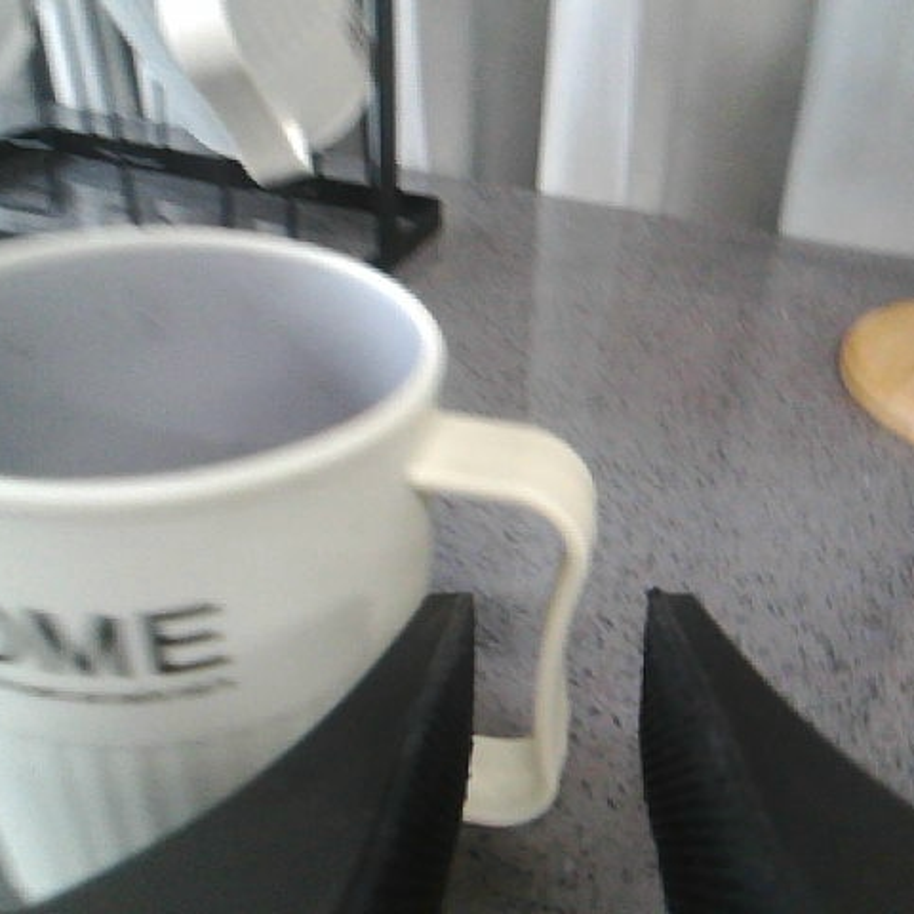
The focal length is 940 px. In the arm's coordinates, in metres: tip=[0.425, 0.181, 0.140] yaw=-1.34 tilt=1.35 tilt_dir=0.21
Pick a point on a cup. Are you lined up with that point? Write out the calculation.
Cup: at (181, 553)
Spot straight below the gripper: below the picture
Gap right in the picture ≈ -0.048 m
Gap up in the picture ≈ 0.004 m
Picture right, in the arm's axes = (cos(yaw), sin(yaw)) = (cos(-1.34), sin(-1.34)) = (0.229, -0.973)
Picture up, in the arm's axes = (-sin(yaw), cos(yaw)) = (0.973, 0.229)
Move = gap right * picture right + gap up * picture up = -0.048 * (0.229, -0.973) + 0.004 * (0.973, 0.229) = (-0.007, 0.048) m
Target = tip + move = (0.425, 0.181) + (-0.007, 0.048) = (0.418, 0.229) m
Length of the move = sqrt((-0.007)^2 + 0.048^2) = 0.049 m
Lined up (within 0.02 m)? 0.049 >= 0.02, so no
